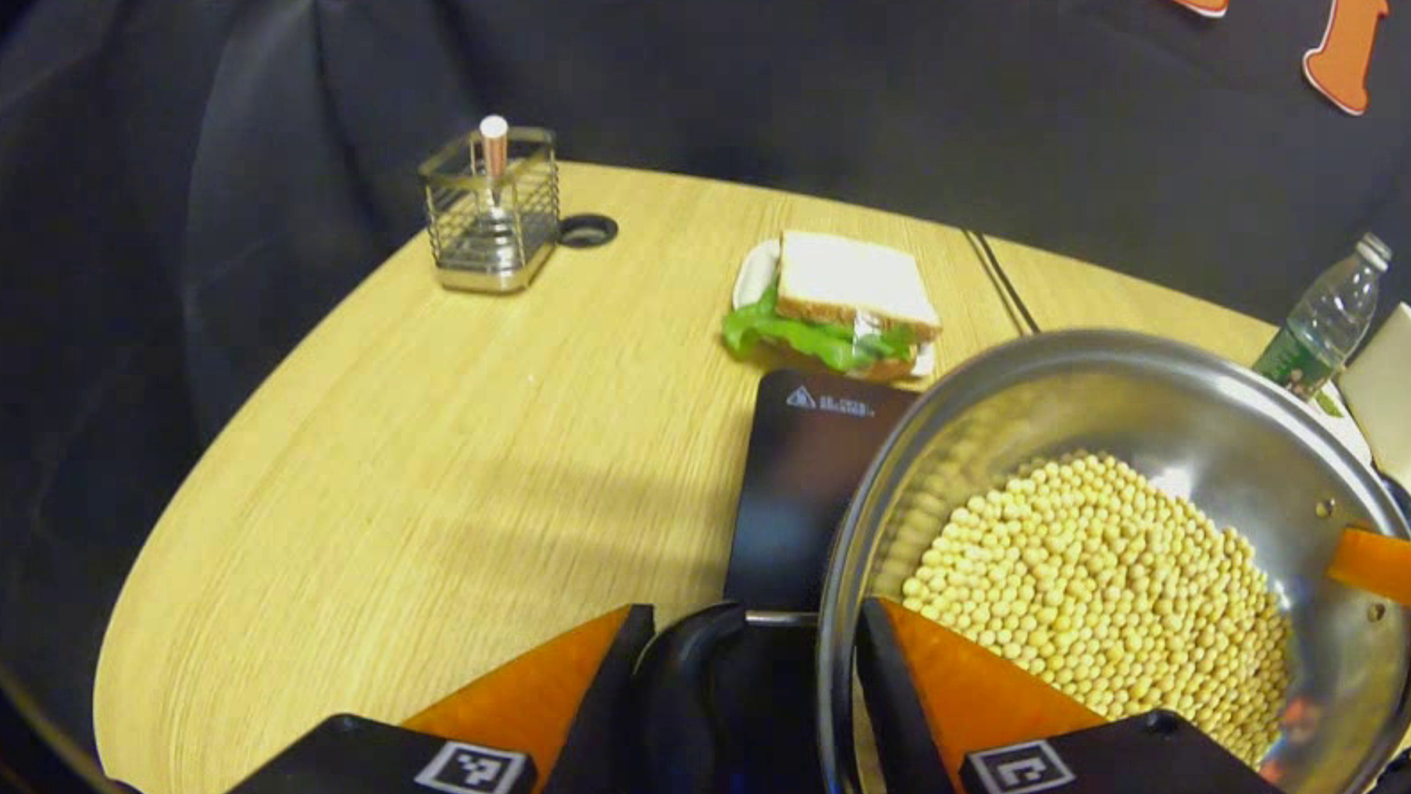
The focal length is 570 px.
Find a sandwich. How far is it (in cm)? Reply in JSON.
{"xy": [842, 309], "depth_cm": 34.5}
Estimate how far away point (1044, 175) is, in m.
0.527
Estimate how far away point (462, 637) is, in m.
0.193
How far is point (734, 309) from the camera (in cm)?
37.1
